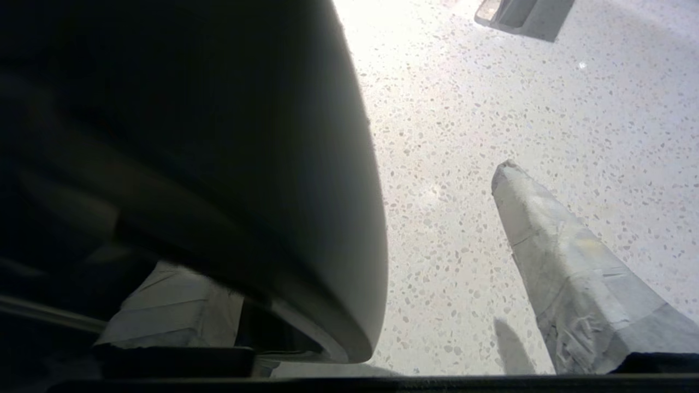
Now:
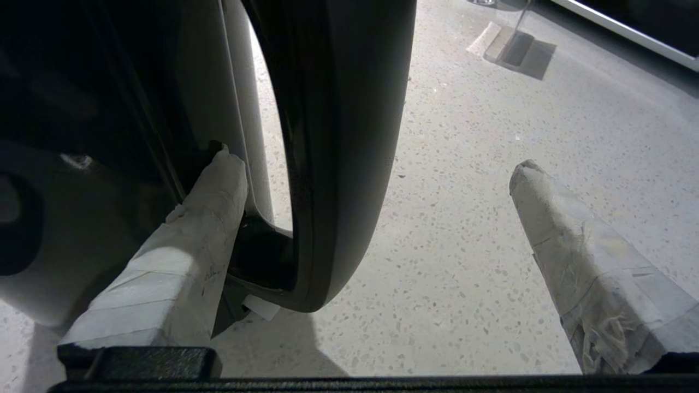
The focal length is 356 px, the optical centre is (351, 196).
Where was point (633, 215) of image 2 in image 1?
[662, 243]
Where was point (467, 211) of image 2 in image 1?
[419, 259]
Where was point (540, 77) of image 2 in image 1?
[552, 38]
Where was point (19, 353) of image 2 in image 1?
out of view
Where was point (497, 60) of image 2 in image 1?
[491, 22]
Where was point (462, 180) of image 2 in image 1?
[419, 214]
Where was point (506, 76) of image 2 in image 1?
[502, 44]
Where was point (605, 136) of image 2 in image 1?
[638, 119]
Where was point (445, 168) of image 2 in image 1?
[398, 198]
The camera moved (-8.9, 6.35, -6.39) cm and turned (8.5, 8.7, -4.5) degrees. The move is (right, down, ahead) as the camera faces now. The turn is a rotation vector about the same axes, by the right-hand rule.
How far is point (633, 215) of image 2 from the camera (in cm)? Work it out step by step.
Match in image 1: (662, 243)
Lens distortion: small
Without the rotation = (662, 243) rotated by (-8.5, -8.7, 4.5) degrees = (580, 311)
Disparity in y = 311 − 215 = 96 px
Pixels from centre = 311 − 196 = 115 px
Depth = (focal length × move down − pixels from centre × move ahead) ÷ disparity = (356 × 6.35 − 115 × (-6.39)) ÷ 96 = (2260.6 − (-734.85)) ÷ 96 = 2995.45 ÷ 96 = 31.2 cm
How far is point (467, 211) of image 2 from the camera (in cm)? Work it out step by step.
Match in image 1: (419, 259)
Lens distortion: small
Without the rotation = (419, 259) rotated by (-8.5, -8.7, 4.5) degrees = (358, 317)
Disparity in x = 358 − 467 = -109 px
Pixels from centre = 358 − 351 = 7 px
Depth = (focal length × move right − pixels from centre × move ahead) ÷ disparity = (356 × (-8.9) − 7 × (-6.39)) ÷ (-109) = (-3168.4 − (-44.73)) ÷ (-109) = -3123.67 ÷ (-109) = 28.7 cm
